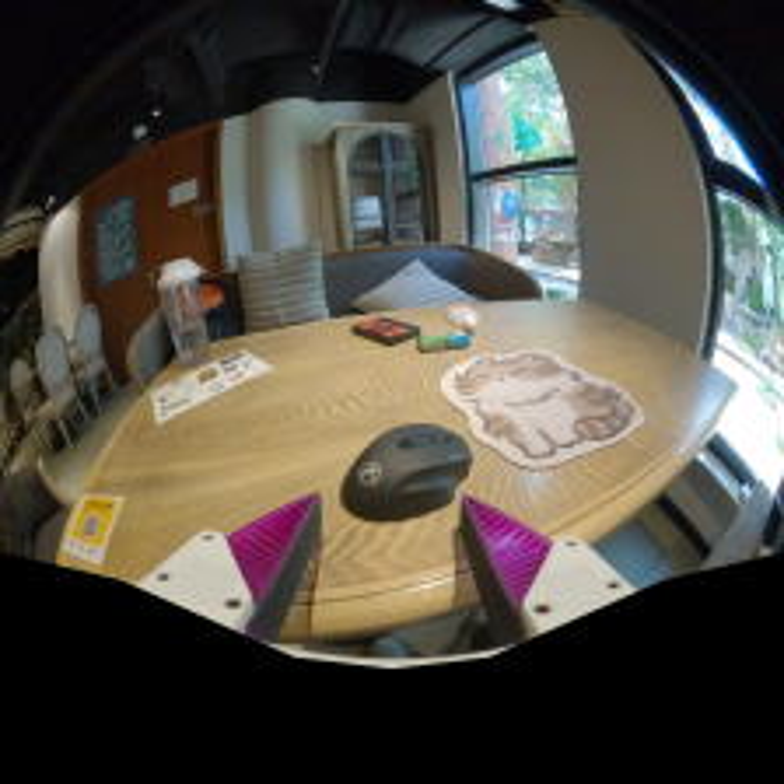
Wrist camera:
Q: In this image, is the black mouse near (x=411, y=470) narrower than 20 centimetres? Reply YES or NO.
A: YES
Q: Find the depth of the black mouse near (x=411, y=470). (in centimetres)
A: I'd estimate 22.2 centimetres.
